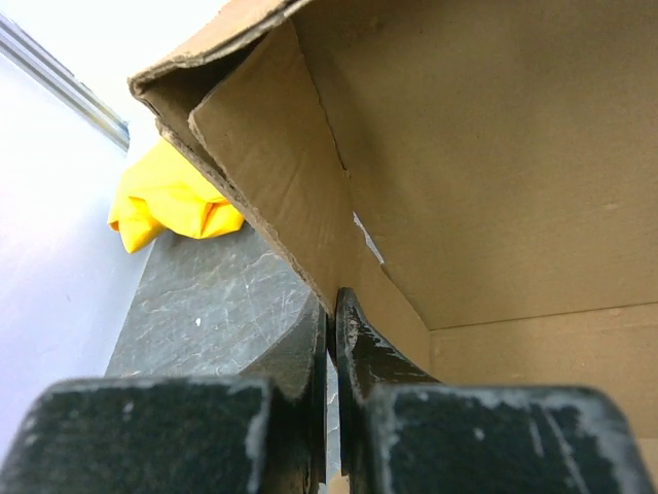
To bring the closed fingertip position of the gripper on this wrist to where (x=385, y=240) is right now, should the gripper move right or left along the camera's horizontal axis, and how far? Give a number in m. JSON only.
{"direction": "right", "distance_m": 0.025}

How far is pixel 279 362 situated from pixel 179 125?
0.174ft

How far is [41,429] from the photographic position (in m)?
0.031

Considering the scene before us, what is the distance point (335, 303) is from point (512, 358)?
14.0 cm

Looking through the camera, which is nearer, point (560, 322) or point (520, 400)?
point (520, 400)

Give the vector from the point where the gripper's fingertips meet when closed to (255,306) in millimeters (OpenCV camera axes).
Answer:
(-79, 42, 262)

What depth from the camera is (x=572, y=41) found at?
0.114 meters

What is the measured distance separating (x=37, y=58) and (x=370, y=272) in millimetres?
647

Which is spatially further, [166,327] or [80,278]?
[80,278]

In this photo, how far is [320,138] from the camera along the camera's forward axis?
13.7 centimetres

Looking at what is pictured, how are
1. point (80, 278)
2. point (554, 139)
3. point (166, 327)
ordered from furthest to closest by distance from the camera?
point (80, 278), point (166, 327), point (554, 139)

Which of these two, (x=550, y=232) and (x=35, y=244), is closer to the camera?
(x=550, y=232)

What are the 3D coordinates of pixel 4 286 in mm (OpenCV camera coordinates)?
(-398, 48, 477)

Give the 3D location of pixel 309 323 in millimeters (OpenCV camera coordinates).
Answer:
(-7, 21, 108)

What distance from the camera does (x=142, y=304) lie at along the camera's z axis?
1.736 feet

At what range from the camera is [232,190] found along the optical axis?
0.304ft

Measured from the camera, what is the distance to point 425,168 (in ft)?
0.501

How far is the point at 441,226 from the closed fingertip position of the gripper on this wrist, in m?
0.061

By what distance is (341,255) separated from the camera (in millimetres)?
147

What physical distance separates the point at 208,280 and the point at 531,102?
0.420m

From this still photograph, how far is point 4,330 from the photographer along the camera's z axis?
1.529 feet

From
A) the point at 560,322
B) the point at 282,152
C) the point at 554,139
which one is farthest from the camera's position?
the point at 560,322

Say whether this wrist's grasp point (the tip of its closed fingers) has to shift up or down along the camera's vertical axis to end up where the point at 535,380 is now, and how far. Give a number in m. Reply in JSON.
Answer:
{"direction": "down", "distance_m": 0.052}

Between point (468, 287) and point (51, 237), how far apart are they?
0.563 metres

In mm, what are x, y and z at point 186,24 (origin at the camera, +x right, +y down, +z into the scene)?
(-195, -291, 520)

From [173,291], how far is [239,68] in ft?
1.509

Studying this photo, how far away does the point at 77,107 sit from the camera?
61.3cm
